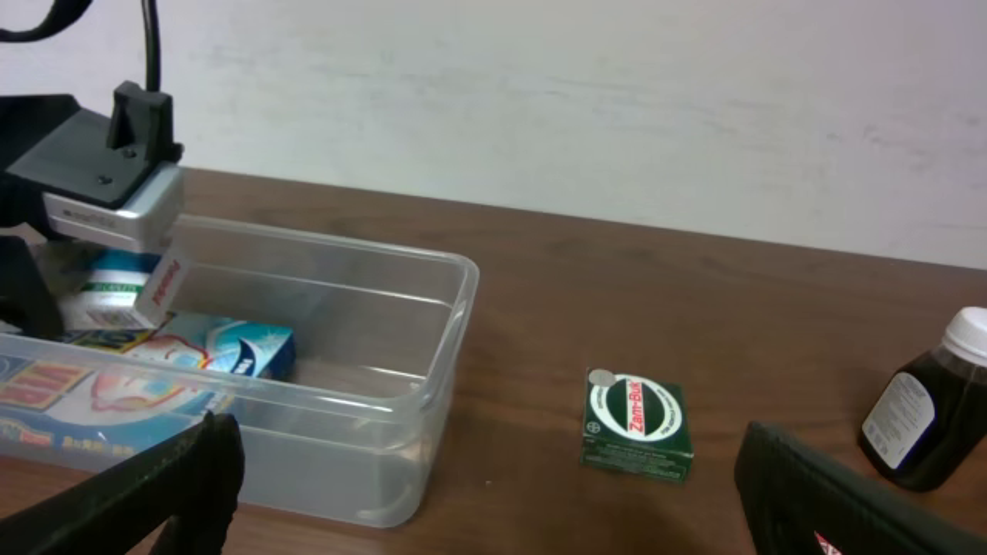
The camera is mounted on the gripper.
Hey, how wide's the green Zam-Buk box near 636,430 in mm? 60
What's the distance from my viewpoint to the bottle near 922,429 in mm? 283
